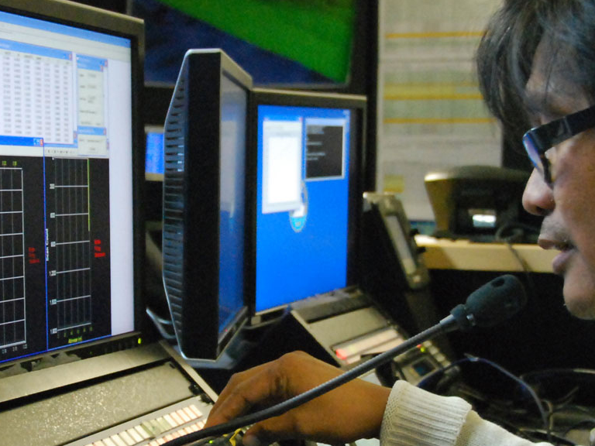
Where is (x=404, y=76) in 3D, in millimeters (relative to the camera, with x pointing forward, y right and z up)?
(4182, 408, 562)

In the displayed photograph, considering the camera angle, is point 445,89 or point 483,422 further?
point 445,89

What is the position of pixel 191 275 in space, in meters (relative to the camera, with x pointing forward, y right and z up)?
(1.21, -0.12, -0.06)

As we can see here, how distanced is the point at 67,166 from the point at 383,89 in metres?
3.24

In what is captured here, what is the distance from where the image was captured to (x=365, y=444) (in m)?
1.48

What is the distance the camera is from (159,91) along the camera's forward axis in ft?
14.6

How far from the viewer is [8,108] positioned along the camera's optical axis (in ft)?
3.21

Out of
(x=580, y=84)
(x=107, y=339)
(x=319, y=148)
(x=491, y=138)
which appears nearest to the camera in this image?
(x=580, y=84)

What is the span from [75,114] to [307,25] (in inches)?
130

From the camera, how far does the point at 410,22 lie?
419cm

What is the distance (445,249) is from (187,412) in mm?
1263

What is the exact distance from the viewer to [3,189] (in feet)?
3.19

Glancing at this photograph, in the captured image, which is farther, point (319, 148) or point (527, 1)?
point (319, 148)

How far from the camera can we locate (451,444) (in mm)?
1129

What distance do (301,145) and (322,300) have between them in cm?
27

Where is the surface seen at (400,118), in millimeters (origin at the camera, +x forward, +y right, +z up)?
(4184, 394, 400)

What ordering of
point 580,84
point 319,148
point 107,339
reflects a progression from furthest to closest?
1. point 319,148
2. point 107,339
3. point 580,84

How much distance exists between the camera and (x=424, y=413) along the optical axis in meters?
1.15

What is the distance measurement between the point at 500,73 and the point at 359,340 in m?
0.84

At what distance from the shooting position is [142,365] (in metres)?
1.17

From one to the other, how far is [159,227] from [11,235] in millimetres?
936

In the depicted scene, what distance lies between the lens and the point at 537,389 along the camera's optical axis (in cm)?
208
